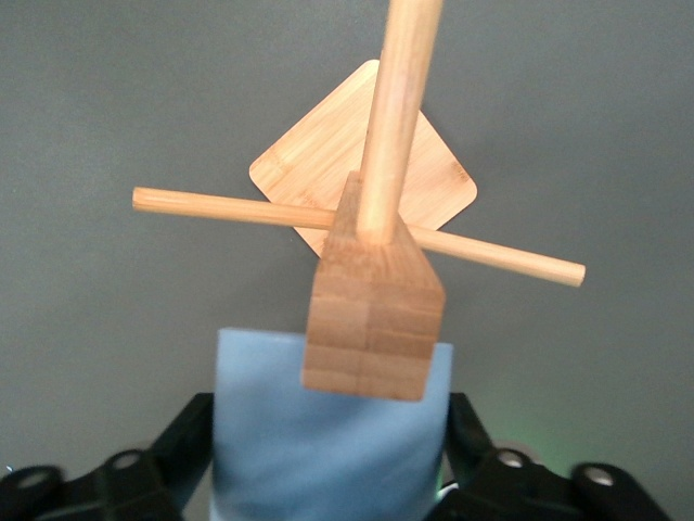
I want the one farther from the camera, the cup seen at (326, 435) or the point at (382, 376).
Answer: The cup seen at (326, 435).
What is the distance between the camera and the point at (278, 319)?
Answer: ~449 mm.
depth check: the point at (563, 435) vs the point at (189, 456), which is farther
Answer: The point at (563, 435).
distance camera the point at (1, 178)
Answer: ~407 mm.
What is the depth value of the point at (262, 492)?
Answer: ~121 mm.
